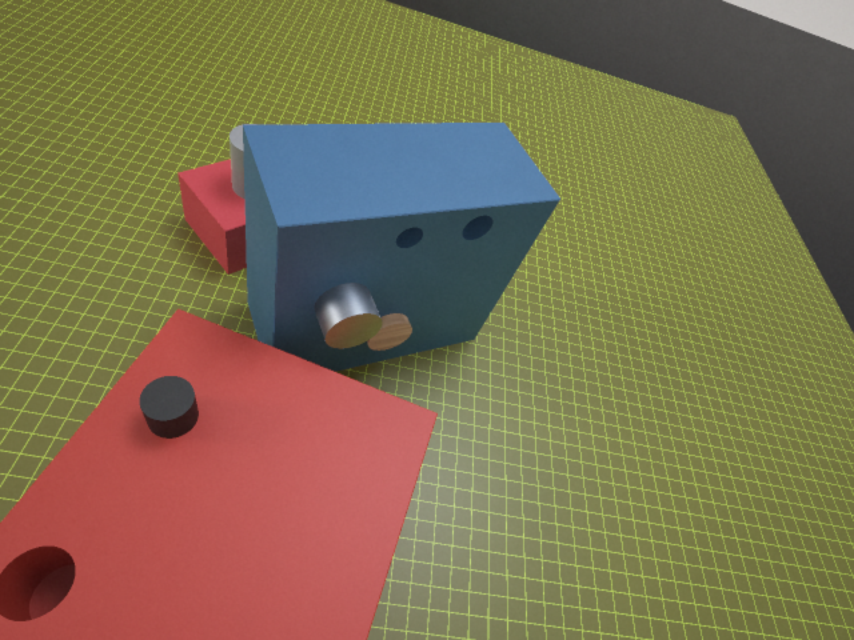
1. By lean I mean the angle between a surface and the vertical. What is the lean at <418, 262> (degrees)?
0°
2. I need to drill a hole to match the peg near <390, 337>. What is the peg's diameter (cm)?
2.5 cm
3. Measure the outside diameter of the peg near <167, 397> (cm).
1.9 cm
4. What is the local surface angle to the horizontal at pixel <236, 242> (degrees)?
90°
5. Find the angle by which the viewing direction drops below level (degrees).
51°
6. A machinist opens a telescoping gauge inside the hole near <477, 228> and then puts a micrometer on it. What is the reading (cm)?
1.6 cm
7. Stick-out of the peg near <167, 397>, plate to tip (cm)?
1.7 cm
